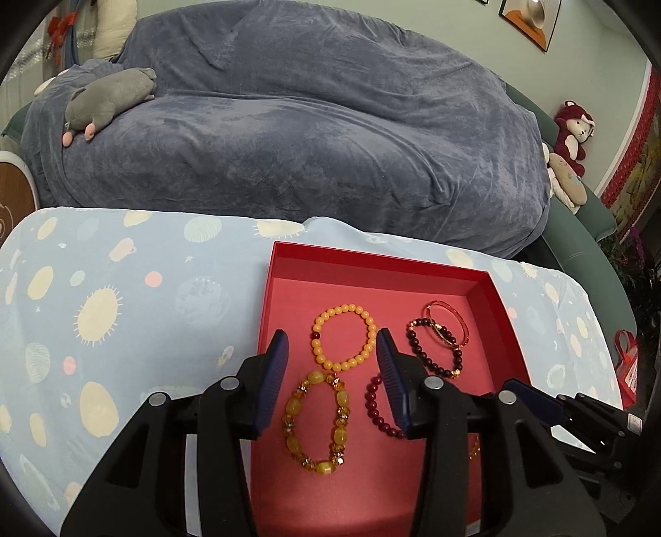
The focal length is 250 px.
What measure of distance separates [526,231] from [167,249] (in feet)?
3.987

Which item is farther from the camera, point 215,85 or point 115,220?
point 215,85

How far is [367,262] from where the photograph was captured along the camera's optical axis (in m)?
0.236

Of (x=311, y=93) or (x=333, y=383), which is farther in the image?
(x=311, y=93)

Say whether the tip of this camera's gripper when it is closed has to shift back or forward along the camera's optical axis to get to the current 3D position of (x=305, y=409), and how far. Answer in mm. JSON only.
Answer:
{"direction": "forward", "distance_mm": 43}

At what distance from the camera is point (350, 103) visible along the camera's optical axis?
84.2 centimetres

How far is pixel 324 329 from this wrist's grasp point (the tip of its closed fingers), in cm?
9.4

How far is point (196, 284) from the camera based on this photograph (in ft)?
0.723

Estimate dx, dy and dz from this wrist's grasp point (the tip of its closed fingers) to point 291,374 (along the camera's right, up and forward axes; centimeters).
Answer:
(-3.1, -5.0, 5.9)

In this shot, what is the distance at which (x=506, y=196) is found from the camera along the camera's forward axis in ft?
2.545

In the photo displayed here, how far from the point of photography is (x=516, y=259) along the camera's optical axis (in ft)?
3.393

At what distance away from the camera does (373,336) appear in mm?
223

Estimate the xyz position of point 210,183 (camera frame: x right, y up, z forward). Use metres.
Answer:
(-0.328, 0.233, 0.615)

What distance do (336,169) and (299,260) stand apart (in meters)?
0.498

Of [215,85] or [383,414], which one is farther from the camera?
[215,85]

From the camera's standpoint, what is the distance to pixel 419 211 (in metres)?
0.774

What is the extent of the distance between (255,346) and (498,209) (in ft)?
3.084

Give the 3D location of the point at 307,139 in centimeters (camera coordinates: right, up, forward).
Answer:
(-6.3, 34.8, 62.3)

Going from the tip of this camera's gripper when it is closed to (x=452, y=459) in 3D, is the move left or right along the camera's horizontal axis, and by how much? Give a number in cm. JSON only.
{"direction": "right", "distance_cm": 3.1}

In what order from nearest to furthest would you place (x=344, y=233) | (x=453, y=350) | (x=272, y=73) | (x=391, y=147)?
(x=453, y=350), (x=344, y=233), (x=391, y=147), (x=272, y=73)

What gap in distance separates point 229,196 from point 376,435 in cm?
66.9

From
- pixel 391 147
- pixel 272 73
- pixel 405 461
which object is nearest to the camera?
pixel 405 461

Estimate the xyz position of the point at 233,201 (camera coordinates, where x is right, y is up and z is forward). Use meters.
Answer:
(-0.277, 0.190, 0.669)

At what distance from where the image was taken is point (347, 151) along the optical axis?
64.2cm

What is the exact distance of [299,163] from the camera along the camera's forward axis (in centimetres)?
62.8

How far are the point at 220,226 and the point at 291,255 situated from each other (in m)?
0.114

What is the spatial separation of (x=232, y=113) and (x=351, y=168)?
418 millimetres
